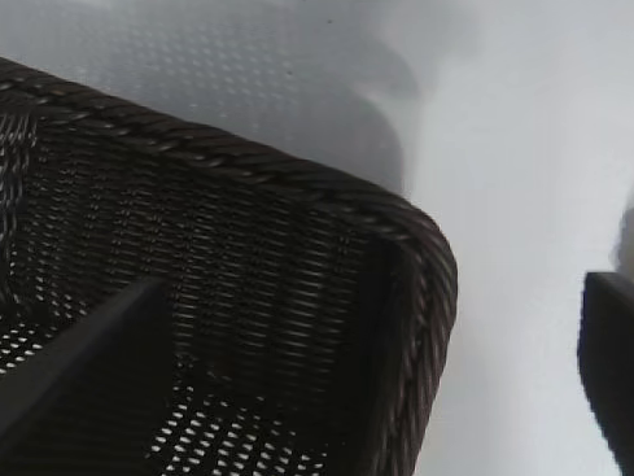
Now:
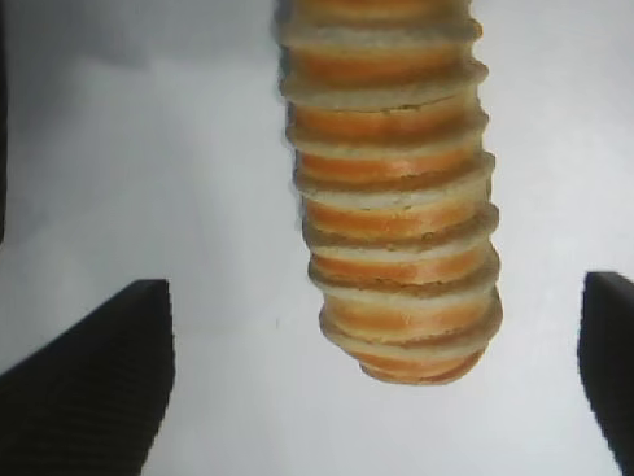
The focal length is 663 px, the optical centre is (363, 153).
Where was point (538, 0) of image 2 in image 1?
out of view
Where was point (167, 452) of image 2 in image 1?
out of view
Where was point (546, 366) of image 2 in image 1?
out of view
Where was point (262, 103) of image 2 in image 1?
hidden
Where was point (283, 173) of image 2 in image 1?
hidden
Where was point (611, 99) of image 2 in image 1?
out of view
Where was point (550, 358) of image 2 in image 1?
out of view
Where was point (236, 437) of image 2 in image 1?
out of view
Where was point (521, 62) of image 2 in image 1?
out of view
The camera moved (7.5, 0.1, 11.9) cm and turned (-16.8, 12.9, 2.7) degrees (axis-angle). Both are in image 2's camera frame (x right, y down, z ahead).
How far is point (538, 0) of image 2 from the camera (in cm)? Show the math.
Same point in image 1: out of view, so can't triangulate
Depth by eye ≈ 21.0 cm
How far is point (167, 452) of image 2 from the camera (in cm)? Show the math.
Same point in image 1: out of view, so can't triangulate
Depth by eye ≈ 27.2 cm
